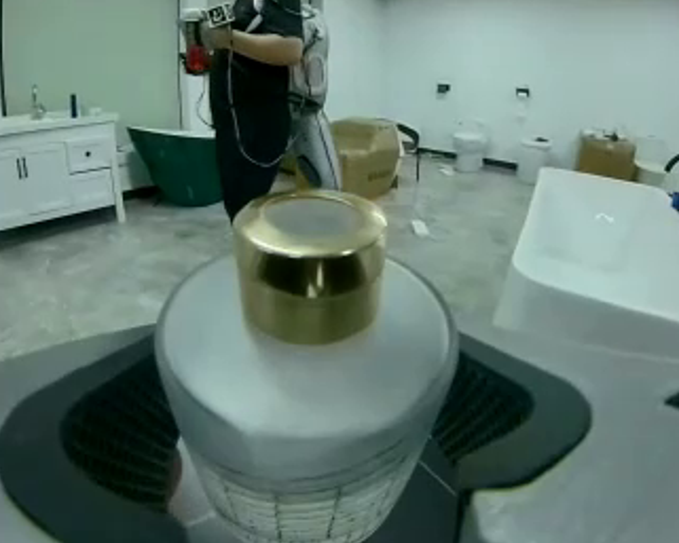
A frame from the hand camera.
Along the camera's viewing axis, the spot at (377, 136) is 261 cm out.
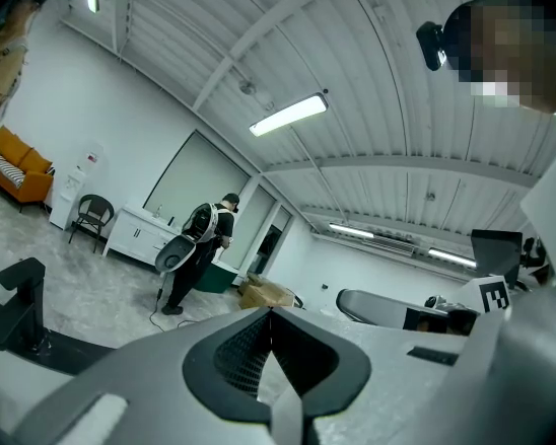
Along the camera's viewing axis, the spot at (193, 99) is 208 cm out.
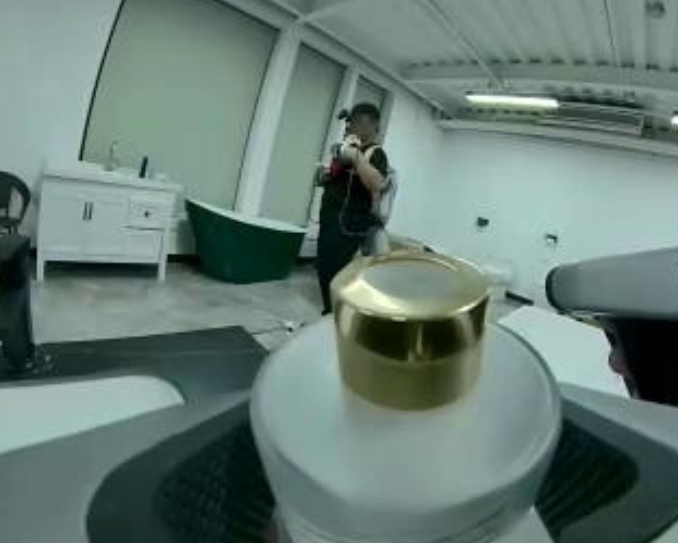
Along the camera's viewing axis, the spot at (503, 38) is 247 cm out.
